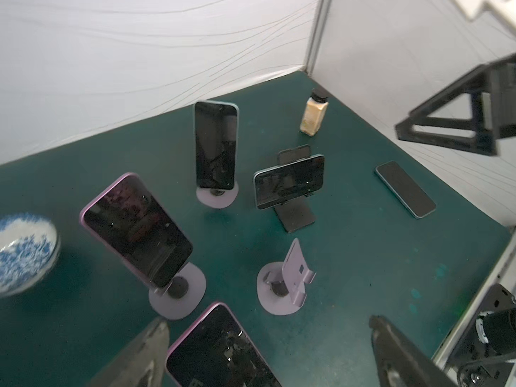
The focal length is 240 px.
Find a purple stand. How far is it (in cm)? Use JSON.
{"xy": [290, 273], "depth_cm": 33.2}
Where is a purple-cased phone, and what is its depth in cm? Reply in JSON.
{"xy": [212, 307], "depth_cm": 23.6}
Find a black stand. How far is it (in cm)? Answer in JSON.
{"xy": [295, 214], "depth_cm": 48.8}
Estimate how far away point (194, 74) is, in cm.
61.5
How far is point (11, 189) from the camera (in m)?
0.448
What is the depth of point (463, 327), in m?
0.410
